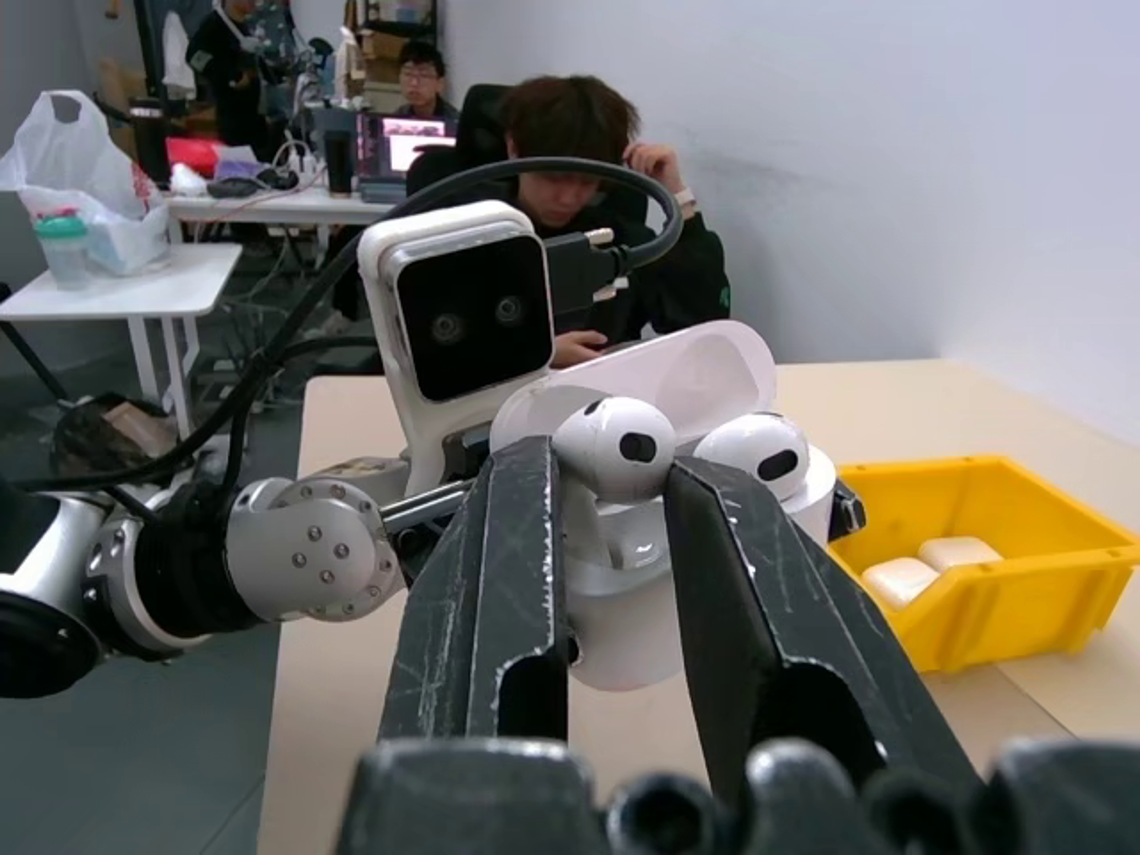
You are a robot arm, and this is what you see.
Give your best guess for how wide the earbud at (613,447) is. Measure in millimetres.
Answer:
About 16 millimetres, judging by the image.
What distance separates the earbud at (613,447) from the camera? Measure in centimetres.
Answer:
The earbud at (613,447) sits about 9.5 centimetres away.
